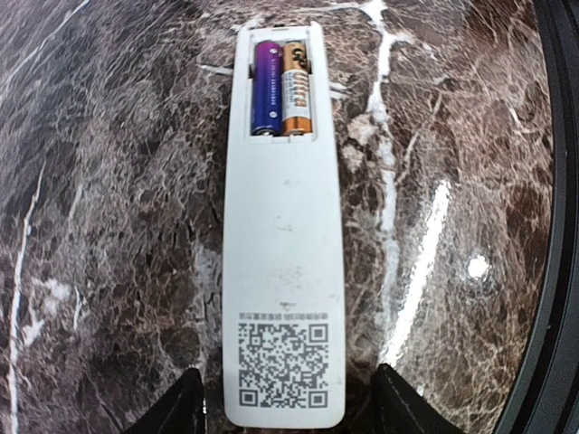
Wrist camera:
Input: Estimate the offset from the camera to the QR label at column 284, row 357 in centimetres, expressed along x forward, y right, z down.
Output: 8.0, 0.1, 3.8
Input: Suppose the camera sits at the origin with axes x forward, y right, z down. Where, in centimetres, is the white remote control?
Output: 8.2, 0.1, 2.9
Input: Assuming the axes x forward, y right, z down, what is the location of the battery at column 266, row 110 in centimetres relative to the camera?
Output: 10.3, -0.5, -3.7
